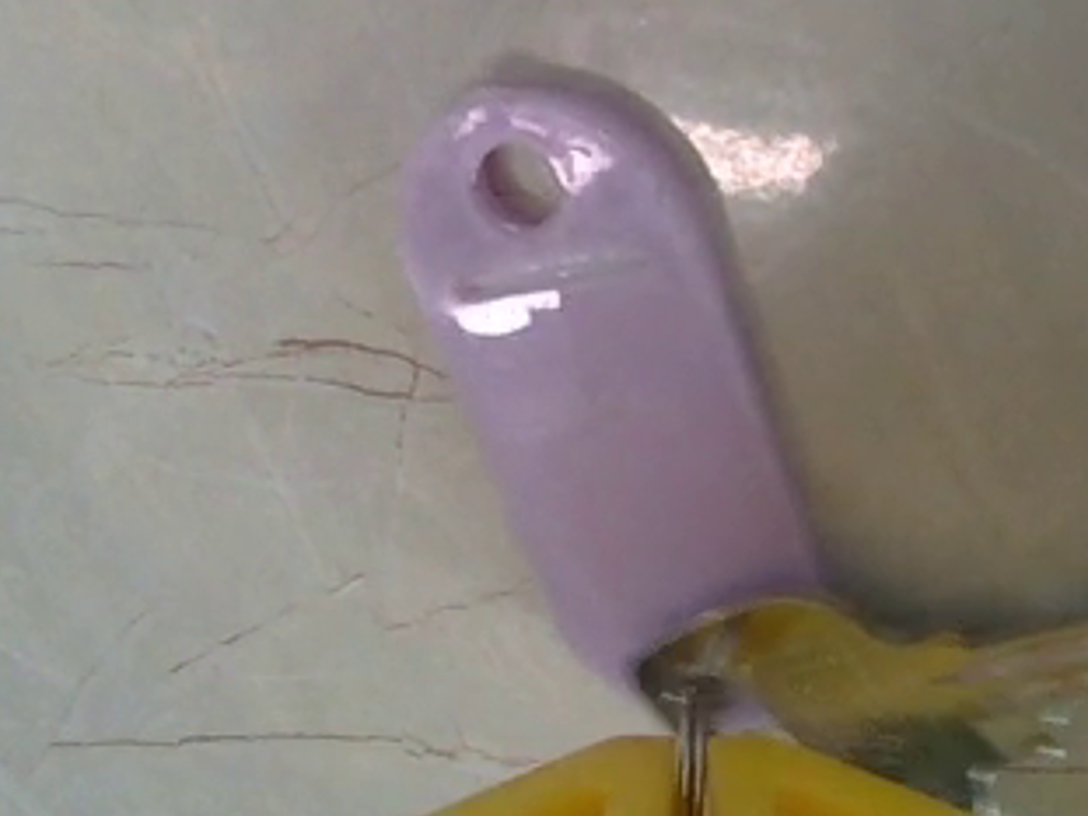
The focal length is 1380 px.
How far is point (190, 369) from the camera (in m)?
0.109
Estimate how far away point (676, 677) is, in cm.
9.9
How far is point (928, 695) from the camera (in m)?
0.089
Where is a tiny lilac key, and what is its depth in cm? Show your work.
Position in the image: (561, 211)
Opposite edges: (497, 77), (719, 611)
Size in the image = sqrt((719 - 497)**2 + (611 - 77)**2) = 578 px
True size ~ 3.8 cm
Distance from the camera = focal length * true size / size in the image = 1380 * 3.8 / 578 = 9.1 cm
